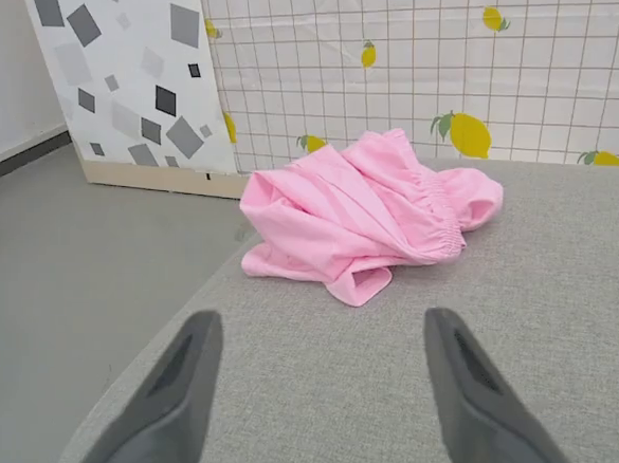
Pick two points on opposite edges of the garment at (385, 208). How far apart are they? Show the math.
Physical size ~ 20.3 cm
Edge pixels: (242, 264), (480, 172)
Apparent size = sqrt((480 - 242)**2 + (264 - 172)**2) = 255 px
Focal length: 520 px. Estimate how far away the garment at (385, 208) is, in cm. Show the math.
Distance = focal length * physical size / apparent size = 520 * 20.3 / 255 = 41.4 cm
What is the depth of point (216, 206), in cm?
140.3
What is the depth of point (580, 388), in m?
0.28
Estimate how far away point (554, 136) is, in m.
0.97
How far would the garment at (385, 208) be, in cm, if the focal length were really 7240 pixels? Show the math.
Distance = focal length * physical size / apparent size = 7240 * 20.3 / 255 = 576.4 cm
